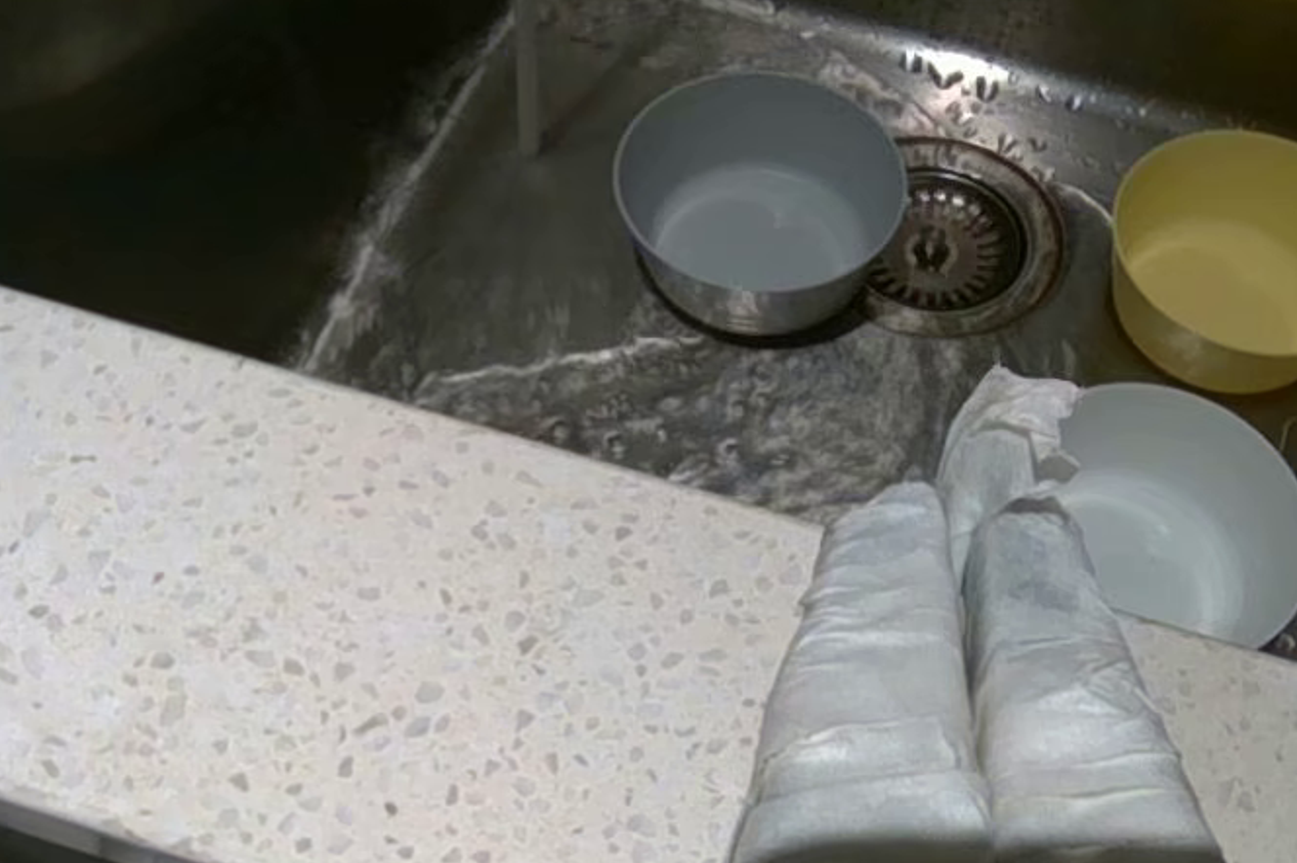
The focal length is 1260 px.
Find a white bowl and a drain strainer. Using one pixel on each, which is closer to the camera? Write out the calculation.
White bowl: pixel (1180, 493), depth: about 49.6 cm
Drain strainer: pixel (963, 274), depth: about 55.1 cm
Compare the depths: 49.6 < 55.1
Answer: white bowl
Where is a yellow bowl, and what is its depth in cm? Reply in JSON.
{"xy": [1251, 225], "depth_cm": 55.2}
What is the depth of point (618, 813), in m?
0.219
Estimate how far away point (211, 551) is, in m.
0.238
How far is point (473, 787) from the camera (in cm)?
22.0
